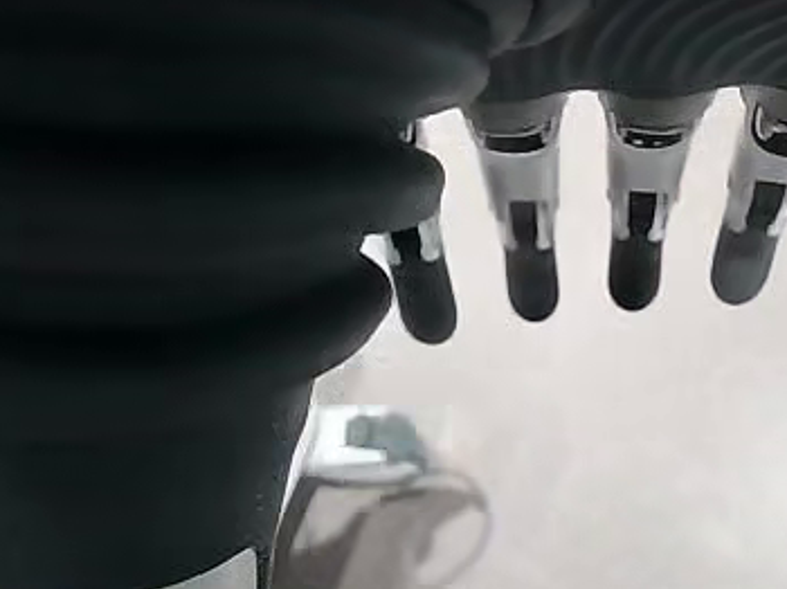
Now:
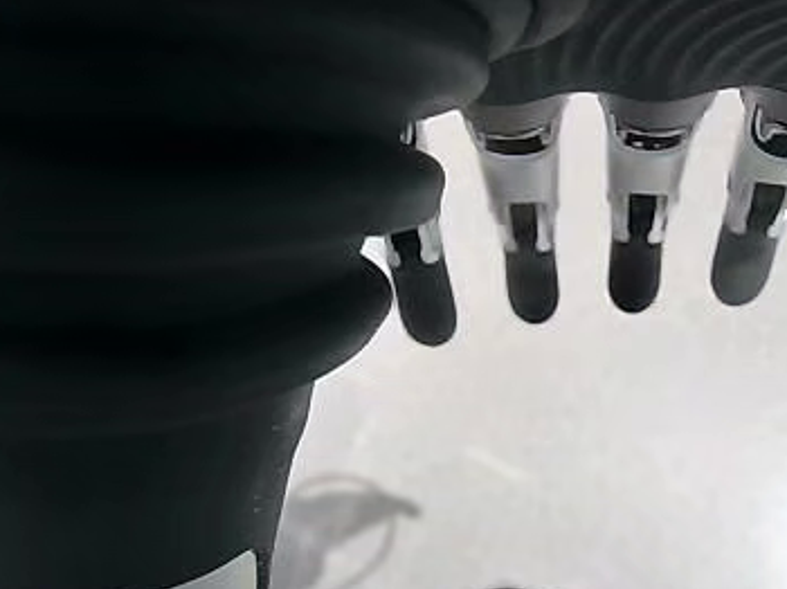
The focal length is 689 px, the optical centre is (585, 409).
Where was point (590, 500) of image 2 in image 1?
[766, 555]
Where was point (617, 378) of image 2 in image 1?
out of view
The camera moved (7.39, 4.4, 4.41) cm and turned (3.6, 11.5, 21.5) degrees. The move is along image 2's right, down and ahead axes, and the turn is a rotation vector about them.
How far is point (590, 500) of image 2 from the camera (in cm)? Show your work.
In image 1: (766, 555)
Lens distortion: small
Corrected for the turn = (766, 555) rotated by (-3.6, -11.5, -21.5) degrees = (675, 544)
Parallax in x = 675 − 590 = 85 px
Pixels from centre = 675 − 585 = 90 px
Depth = (focal length × move right − pixels from centre × move ahead) ÷ parallax = (689 × 7.39 − 90 × 4.41) ÷ 85 = (5091.71 − 396.9) ÷ 85 = 4694.81 ÷ 85 = 55.2 cm
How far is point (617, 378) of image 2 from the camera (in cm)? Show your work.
In image 1: out of view, so can't triangulate
Depth by eye ≈ 56.5 cm
